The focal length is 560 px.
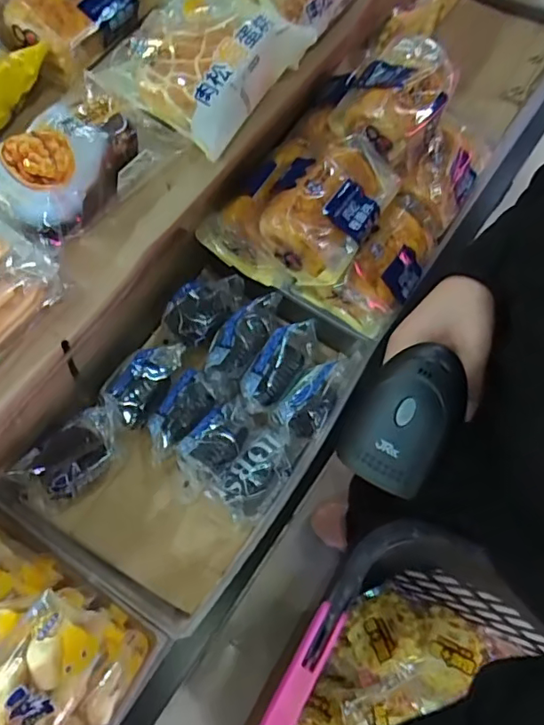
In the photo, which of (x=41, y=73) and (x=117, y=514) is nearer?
(x=41, y=73)

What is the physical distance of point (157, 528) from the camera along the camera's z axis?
0.515 m

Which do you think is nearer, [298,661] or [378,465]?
[378,465]

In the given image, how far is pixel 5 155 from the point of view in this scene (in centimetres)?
36.6

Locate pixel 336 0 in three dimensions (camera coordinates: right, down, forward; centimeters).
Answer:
(5.5, -31.0, 47.8)

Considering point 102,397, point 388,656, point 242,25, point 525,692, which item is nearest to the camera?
point 525,692

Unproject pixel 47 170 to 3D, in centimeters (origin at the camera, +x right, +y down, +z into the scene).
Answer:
(-14.8, -12.6, 36.7)

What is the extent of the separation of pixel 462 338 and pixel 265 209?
0.718 ft

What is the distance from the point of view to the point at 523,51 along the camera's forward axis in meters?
0.746

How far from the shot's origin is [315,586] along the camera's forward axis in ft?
4.412

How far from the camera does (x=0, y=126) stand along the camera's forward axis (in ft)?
1.435

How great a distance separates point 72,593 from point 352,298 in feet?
1.106

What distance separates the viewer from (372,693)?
63.0 cm

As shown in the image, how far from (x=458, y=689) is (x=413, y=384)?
47.0 centimetres

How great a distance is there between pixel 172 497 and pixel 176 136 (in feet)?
1.042

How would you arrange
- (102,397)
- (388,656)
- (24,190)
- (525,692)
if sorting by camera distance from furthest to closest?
(388,656)
(102,397)
(24,190)
(525,692)

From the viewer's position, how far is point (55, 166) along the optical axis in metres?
0.368

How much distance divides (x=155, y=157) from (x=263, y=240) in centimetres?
11.2

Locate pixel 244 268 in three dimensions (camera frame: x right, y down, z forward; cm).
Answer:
(-2.7, -9.0, 53.4)

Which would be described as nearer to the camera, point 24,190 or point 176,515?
point 24,190

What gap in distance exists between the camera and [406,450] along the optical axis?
0.327 metres

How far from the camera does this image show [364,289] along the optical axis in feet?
1.633

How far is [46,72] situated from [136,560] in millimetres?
420
